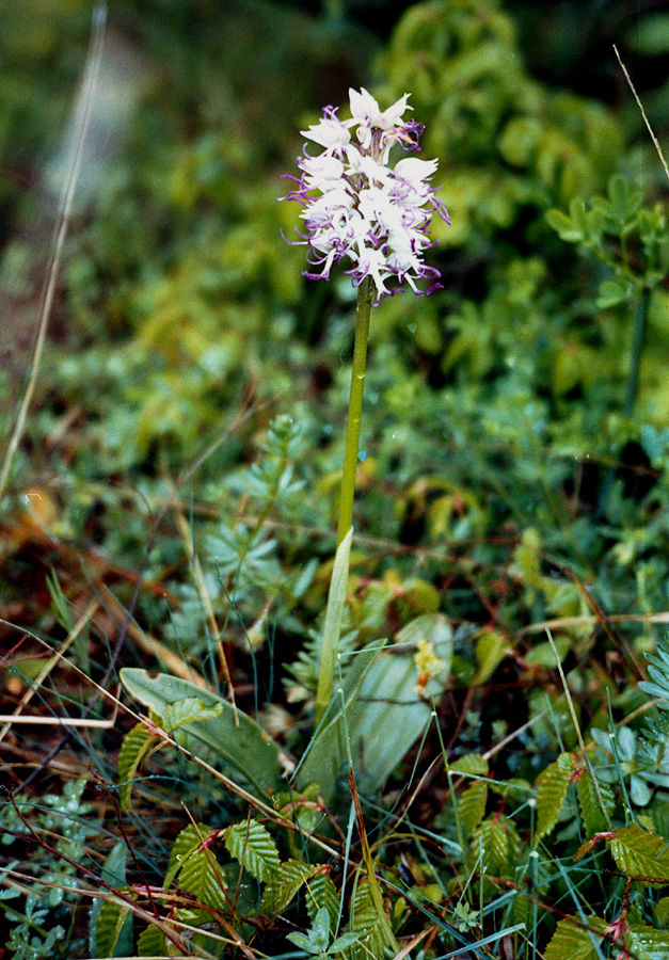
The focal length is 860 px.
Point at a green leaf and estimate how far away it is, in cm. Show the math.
Location: (333, 625)
Endpoints: (318, 721), (350, 529)
Size in pixels = √((350 - 318)² + (721 - 529)²) = 195 px
Real size ≈ 6.4 cm
Distance from the camera = focal length × real size / size in pixels = 860 × 6.4 / 195 = 28.2 cm
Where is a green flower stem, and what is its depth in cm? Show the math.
Location: (345, 507)
Endpoints: (319, 721), (367, 276)
Size in pixels = √((367 - 319)² + (721 - 276)²) = 448 px
Real size ≈ 14.3 cm
Distance from the camera = focal length × real size / size in pixels = 860 × 14.3 / 448 = 27.5 cm
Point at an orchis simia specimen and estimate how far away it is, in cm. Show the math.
Location: (377, 259)
Endpoints: (317, 720), (372, 97)
Size in pixels = √((372 - 317)² + (720 - 97)²) = 625 px
Real size ≈ 18.6 cm
Distance from the camera = focal length × real size / size in pixels = 860 × 18.6 / 625 = 25.6 cm
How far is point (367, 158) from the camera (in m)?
0.250
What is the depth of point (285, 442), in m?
0.325
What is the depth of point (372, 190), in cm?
24.9
